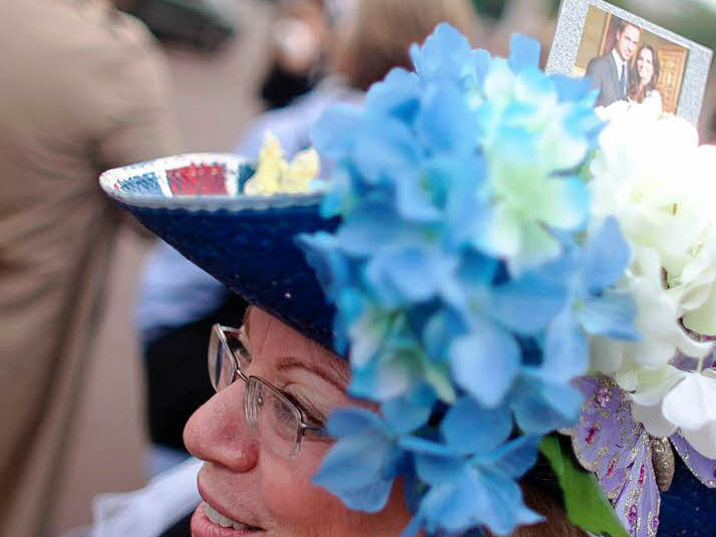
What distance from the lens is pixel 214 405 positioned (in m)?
1.41

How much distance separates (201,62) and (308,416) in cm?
1340

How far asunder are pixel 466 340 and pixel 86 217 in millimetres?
1947

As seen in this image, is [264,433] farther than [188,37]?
No

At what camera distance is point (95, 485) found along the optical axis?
13.4ft

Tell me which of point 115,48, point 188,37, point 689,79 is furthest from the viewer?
point 188,37

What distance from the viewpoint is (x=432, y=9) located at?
293 centimetres

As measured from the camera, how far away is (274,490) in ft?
4.32

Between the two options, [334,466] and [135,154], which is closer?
[334,466]

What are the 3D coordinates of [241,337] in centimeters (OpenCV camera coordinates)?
(-20, 12, 150)

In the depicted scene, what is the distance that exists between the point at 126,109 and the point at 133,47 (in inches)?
7.5

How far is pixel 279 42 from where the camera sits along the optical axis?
21.0ft

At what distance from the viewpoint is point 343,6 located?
43.2ft

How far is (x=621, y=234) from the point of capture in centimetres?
96

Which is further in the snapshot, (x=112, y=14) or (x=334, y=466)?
(x=112, y=14)

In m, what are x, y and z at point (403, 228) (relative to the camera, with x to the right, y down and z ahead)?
(0.05, -0.04, 0.88)

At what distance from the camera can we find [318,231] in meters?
1.03

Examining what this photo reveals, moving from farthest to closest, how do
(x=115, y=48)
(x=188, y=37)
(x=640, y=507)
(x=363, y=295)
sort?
1. (x=188, y=37)
2. (x=115, y=48)
3. (x=640, y=507)
4. (x=363, y=295)

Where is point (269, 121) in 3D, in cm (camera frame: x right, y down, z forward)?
(-30, -50, 298)

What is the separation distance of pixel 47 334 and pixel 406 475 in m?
1.85

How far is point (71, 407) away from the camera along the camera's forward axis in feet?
9.06

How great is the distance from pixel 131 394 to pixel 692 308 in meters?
4.42

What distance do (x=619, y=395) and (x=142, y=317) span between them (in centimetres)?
178
